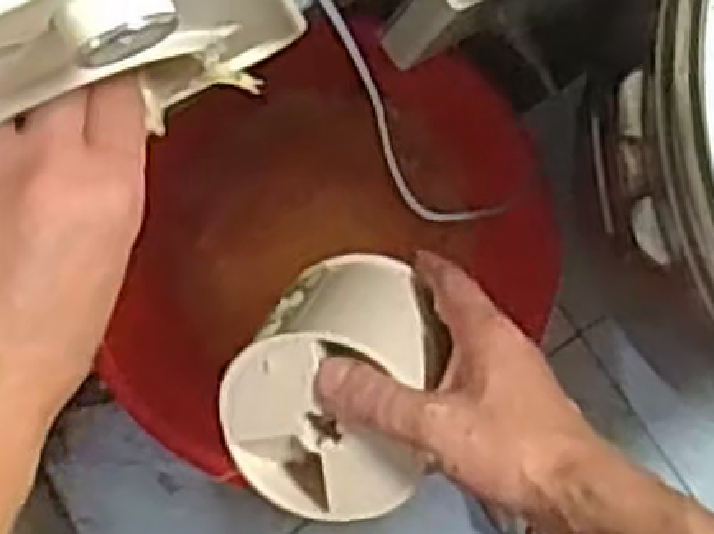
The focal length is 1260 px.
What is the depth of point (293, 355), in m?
0.575
